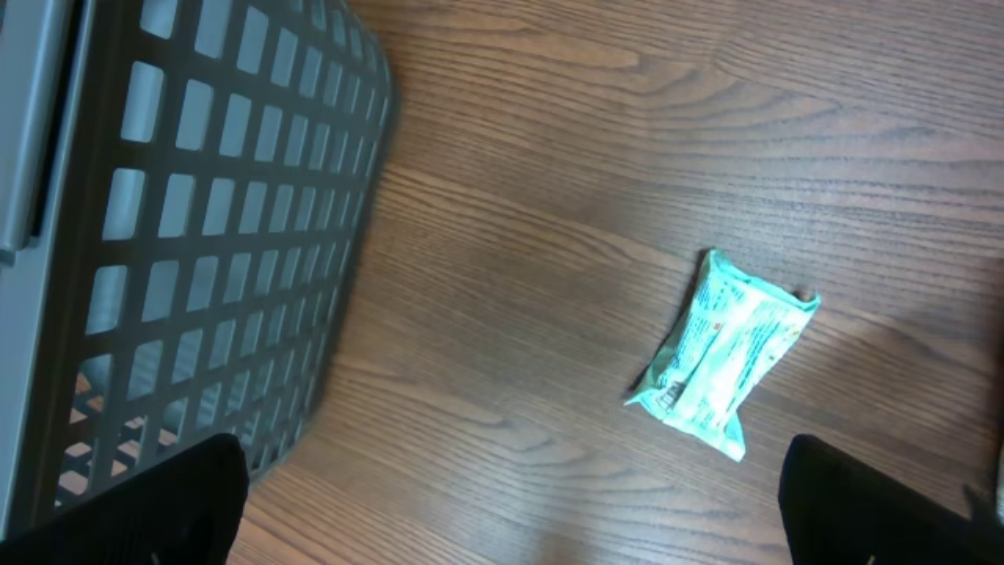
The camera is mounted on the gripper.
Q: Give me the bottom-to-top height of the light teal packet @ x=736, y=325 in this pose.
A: 17 millimeters
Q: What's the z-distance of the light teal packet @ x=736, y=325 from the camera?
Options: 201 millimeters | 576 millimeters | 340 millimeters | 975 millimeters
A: 340 millimeters
